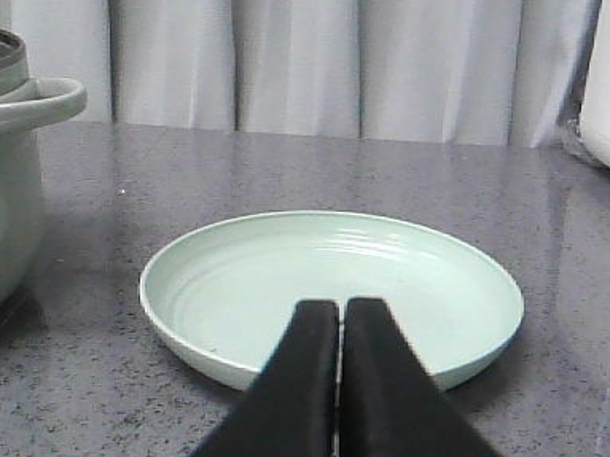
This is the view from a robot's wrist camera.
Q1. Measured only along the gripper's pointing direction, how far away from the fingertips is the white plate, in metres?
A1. 0.28 m

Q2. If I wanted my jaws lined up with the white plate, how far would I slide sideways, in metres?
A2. left by 0.06 m

